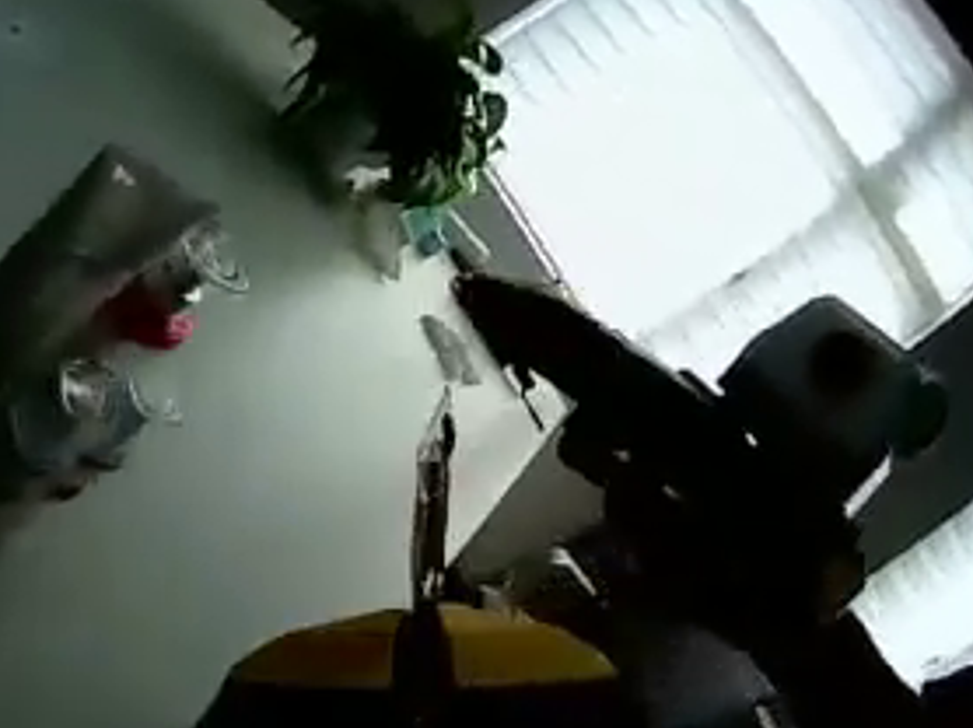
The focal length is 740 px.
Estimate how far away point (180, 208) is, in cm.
25.6
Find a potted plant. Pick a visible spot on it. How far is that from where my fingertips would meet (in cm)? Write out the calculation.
Where the fingertips would meet: at (387, 559), depth ≈ 12.4 cm
Potted plant: at (393, 99), depth ≈ 106.8 cm
Ahead = object depth − fingertip depth = 106.8 − 12.4 = 94.4 cm
Right of the fingertips ≈ -1.0 cm
Down from the fingertips ≈ -30.7 cm
Distance = √(ahead² + right² + down²) = √(94.4² + (-1.0)² + (-30.7)²) = 99.3 cm
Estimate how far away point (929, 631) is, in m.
2.02
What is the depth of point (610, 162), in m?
2.52
